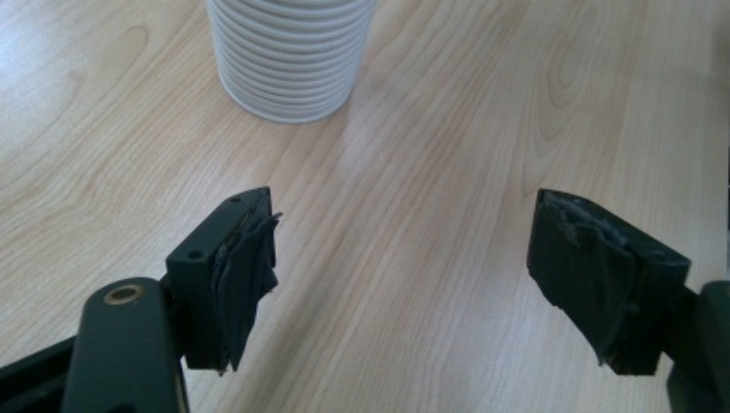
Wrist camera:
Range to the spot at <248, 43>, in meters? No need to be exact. 0.15 m
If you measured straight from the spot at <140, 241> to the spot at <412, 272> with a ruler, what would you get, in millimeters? 117 mm
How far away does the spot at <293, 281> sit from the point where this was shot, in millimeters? 159 mm
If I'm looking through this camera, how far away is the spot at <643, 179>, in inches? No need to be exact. 9 in
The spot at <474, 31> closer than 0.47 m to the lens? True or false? True
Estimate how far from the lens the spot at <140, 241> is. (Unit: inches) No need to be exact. 6 in
